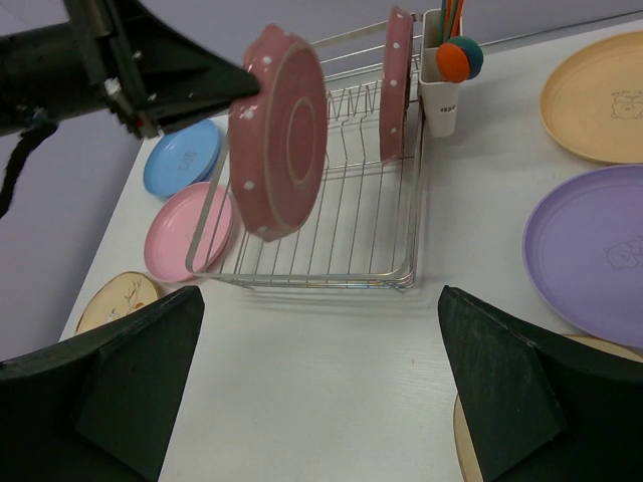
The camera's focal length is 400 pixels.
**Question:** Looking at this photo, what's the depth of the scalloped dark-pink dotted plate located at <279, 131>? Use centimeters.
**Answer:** Approx. 31.0cm

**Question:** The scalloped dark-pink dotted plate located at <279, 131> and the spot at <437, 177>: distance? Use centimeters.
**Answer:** Approx. 30.9cm

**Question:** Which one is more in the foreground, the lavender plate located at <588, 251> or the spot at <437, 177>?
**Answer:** The lavender plate located at <588, 251>

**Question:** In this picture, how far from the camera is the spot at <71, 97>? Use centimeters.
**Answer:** Approx. 25.6cm

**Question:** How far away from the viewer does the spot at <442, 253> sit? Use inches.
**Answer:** Approx. 19.6in

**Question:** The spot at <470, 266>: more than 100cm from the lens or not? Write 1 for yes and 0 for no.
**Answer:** 0

